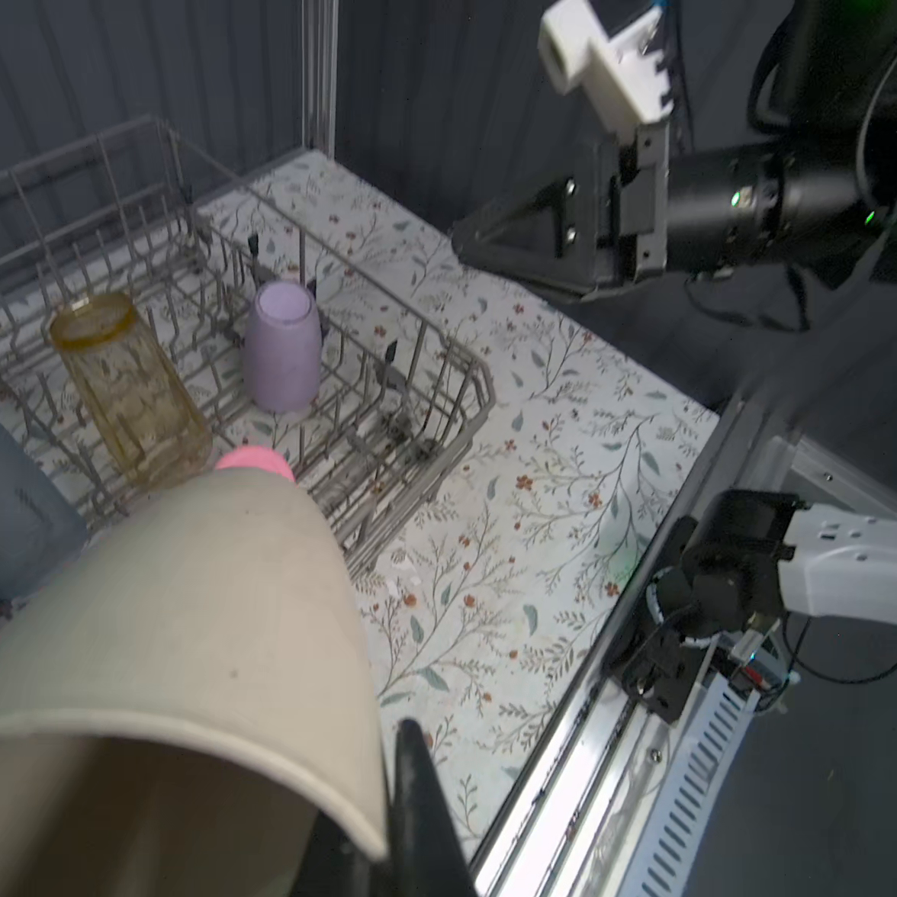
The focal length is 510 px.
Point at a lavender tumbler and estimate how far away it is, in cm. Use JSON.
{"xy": [281, 348], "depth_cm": 44.9}
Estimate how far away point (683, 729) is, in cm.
44.5
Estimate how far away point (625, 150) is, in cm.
25.6
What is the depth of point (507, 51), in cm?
60.2
